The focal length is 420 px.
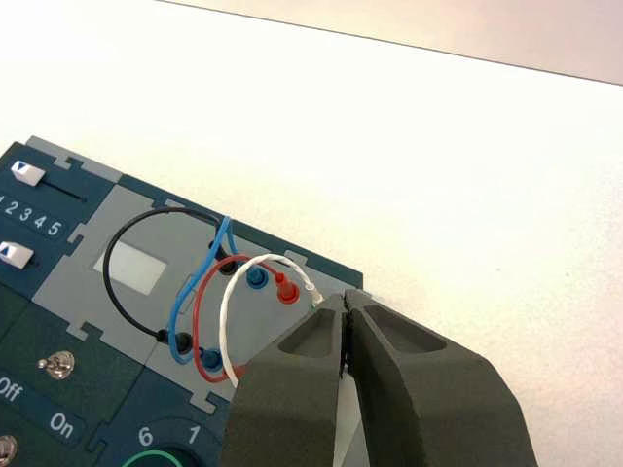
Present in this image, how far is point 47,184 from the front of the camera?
0.322 m

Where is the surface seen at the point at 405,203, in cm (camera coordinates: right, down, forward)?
(8.5, -2.7, 37.4)

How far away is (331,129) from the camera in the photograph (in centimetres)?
41.7

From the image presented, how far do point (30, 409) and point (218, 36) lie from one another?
1.382 ft

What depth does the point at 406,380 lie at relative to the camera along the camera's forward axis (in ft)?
0.253

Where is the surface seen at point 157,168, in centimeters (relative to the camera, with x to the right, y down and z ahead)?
(-15.6, -6.6, 42.4)

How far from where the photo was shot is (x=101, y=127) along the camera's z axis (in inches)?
17.90

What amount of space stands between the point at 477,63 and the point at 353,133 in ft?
0.511

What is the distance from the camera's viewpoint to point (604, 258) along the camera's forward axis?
33.2 centimetres

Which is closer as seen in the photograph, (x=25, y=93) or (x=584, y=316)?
(x=584, y=316)

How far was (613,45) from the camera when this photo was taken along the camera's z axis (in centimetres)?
38.7

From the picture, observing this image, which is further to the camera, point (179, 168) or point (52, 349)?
point (179, 168)

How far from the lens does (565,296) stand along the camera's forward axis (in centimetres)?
32.5

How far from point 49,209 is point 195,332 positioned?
15.7 cm

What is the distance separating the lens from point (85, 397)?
9.98 inches

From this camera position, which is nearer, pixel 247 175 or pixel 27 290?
pixel 27 290

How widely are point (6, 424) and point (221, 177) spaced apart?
25.1 cm

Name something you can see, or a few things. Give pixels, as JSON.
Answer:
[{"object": "green knob", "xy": [149, 457]}]
